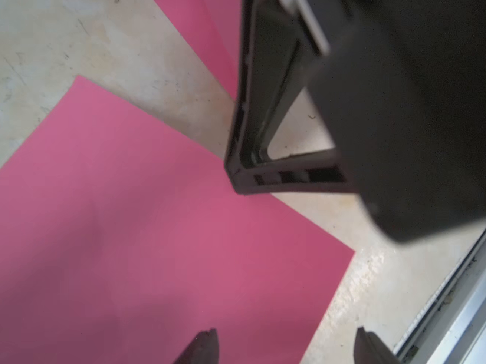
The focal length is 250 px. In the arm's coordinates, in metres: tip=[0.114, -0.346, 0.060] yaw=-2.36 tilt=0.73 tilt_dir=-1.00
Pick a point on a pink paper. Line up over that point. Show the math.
Pink paper: at (108, 250)
Where the gripper would land: (261, 309)
Error right in the picture ≈ -0.083 m
Error up in the picture ≈ 0.030 m
Picture right, in the arm's axes = (cos(yaw), sin(yaw)) = (cos(-2.36), sin(-2.36)) = (-0.710, -0.704)
Picture up, in the arm's axes = (-sin(yaw), cos(yaw)) = (0.704, -0.710)
Move = error right × picture right + error up × picture up = -0.083 × (-0.710, -0.704) + 0.030 × (0.704, -0.710) = (0.080, 0.037) m
Goal = tip + move = (0.114, -0.346) + (0.080, 0.037) = (0.194, -0.309) m
Length of the move = √(0.080² + 0.037²) = 0.088 m
Already lined up (within 0.02 m)? 0.088 ≥ 0.02, so no
